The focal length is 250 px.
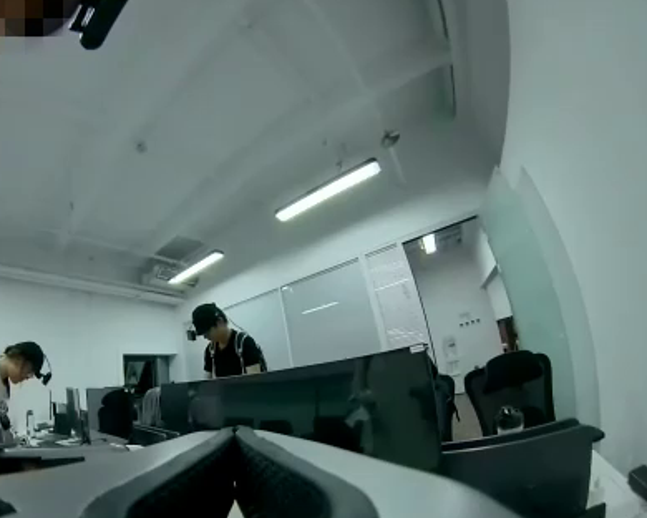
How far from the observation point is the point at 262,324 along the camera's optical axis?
3392 millimetres

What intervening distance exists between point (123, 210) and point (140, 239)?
2.404ft

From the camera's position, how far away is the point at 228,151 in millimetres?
2643

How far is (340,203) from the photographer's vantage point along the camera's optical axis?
335.7 centimetres

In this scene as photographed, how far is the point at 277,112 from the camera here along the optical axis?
2463 mm

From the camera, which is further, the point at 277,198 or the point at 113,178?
the point at 277,198

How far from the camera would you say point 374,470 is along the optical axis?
0.215 feet

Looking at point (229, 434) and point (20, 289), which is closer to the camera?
point (229, 434)

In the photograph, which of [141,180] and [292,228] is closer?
[141,180]

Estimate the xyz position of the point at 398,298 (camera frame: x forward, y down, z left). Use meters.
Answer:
(2.825, 0.406, -0.833)

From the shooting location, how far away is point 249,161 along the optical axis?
8.868 feet

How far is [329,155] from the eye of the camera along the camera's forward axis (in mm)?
3132

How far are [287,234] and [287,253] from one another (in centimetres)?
26.8

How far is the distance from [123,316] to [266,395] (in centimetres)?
426.9

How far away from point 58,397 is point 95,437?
2.75 meters

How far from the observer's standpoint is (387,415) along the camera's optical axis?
1.283 ft

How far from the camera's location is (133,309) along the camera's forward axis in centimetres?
345.6

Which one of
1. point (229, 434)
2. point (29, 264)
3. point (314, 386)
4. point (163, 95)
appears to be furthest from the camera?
point (29, 264)

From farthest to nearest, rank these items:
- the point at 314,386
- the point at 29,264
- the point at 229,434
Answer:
the point at 29,264 > the point at 314,386 > the point at 229,434

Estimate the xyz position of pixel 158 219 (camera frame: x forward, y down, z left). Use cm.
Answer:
(301.9, -63.7, 224.4)

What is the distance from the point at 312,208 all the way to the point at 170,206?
1932 mm

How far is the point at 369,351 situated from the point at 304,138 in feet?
7.77

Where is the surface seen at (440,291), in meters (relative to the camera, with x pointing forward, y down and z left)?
(2.922, 0.330, -1.343)
